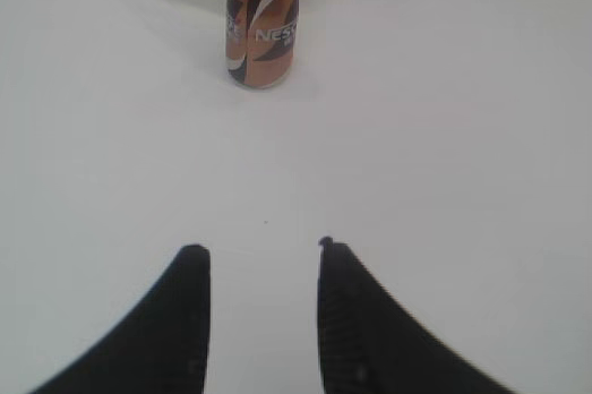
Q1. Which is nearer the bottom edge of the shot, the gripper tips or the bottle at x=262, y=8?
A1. the gripper tips

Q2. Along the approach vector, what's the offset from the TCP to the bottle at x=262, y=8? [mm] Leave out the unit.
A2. 320

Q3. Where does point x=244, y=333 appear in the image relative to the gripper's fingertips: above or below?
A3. below

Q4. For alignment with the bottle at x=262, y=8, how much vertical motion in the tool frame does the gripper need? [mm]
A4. up: 14

